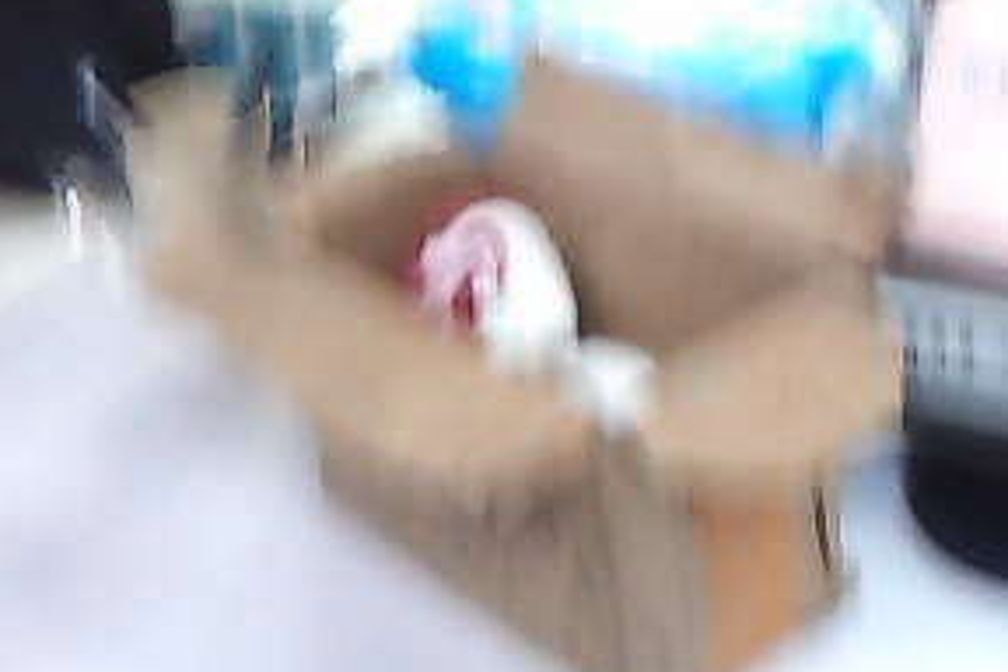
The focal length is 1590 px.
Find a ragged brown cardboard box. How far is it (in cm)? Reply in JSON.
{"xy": [663, 551], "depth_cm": 51.5}
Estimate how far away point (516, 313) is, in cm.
60.0
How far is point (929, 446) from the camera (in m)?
0.665
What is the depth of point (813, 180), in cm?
59.2
